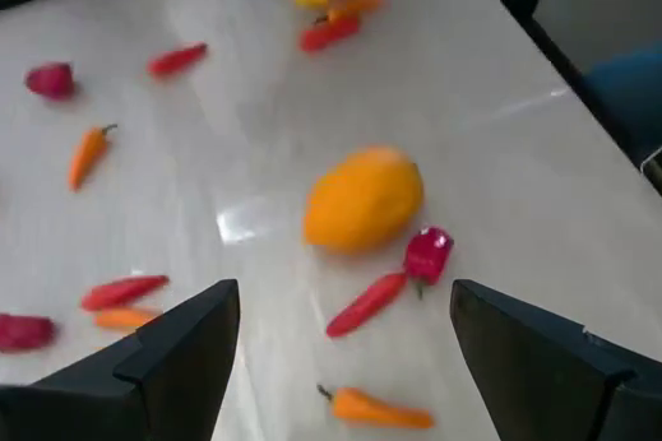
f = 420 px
Operator: How far left or right should I steer the arm to line up with the yellow fruit located at column 366, row 195? I need it in cm.
Robot: 2.2 right
Operator: tcp to the yellow fruit located at column 366, row 195 along the approach axis, how far
I need it in cm.
Robot: 13.5
